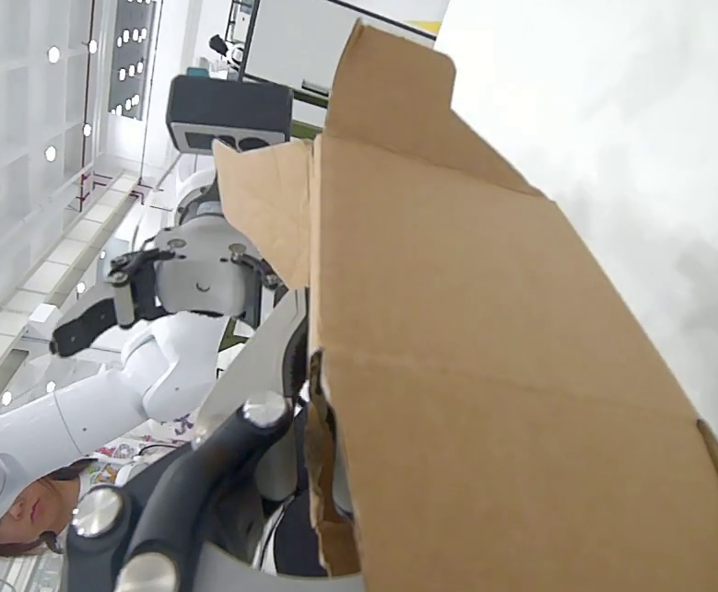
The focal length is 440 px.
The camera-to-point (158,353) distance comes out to 48.5 cm.
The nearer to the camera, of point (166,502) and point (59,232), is point (166,502).
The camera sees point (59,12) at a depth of 506.3 cm.
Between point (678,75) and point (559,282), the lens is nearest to point (559,282).
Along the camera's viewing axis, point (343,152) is 11.7 cm out.
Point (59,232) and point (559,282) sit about 729.2 cm from each other.
